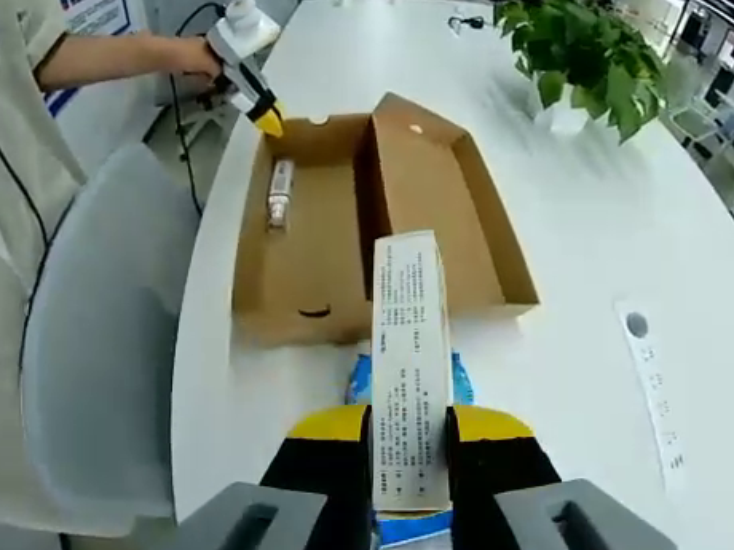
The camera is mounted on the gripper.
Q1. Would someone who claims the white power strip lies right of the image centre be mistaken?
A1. No.

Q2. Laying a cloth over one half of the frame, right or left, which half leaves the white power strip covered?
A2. Right.

